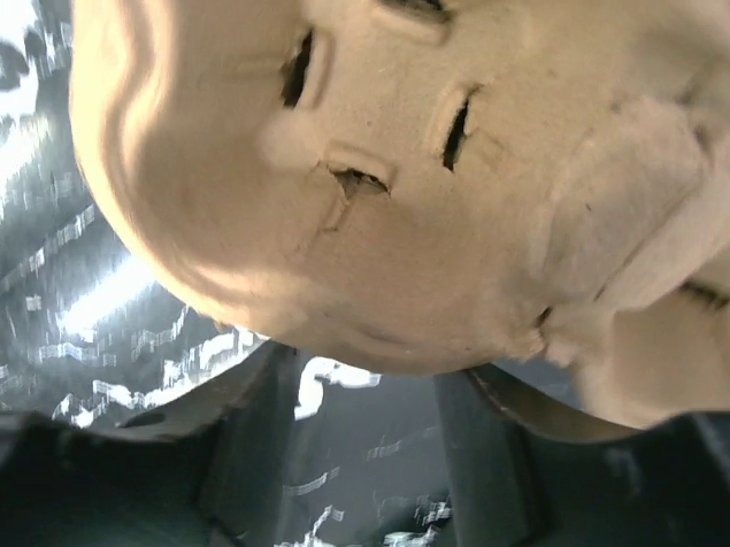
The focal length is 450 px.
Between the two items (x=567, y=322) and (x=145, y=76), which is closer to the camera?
(x=145, y=76)

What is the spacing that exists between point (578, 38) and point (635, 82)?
0.012 meters

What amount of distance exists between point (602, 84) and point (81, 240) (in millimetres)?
195

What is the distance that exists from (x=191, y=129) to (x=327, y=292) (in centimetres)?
4.1

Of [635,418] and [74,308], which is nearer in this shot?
[635,418]

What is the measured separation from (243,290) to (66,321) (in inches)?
6.62

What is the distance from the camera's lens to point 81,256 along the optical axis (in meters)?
0.192

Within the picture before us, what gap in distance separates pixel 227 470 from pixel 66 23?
151 mm

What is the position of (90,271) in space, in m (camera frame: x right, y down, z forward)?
(-0.120, -0.001, 0.196)

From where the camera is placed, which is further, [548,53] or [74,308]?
[74,308]

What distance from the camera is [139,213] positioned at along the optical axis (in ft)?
0.294

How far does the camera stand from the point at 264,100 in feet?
0.290

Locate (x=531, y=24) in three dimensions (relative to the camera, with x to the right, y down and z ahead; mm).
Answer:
(29, -44, 78)

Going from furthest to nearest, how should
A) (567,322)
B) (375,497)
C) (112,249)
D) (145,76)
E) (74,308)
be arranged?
(375,497), (74,308), (112,249), (567,322), (145,76)

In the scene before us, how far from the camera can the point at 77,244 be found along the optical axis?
7.44 inches

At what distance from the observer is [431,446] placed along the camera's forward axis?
0.225 metres

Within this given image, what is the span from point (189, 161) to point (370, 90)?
0.038 metres

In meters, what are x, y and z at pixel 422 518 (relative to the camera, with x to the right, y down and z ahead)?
(0.033, 0.143, 0.259)

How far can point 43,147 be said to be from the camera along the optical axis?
0.167 m

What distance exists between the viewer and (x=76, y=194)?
176 millimetres

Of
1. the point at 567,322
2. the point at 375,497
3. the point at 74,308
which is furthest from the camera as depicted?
the point at 375,497

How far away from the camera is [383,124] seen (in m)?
0.087

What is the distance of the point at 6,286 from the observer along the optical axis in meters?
0.207
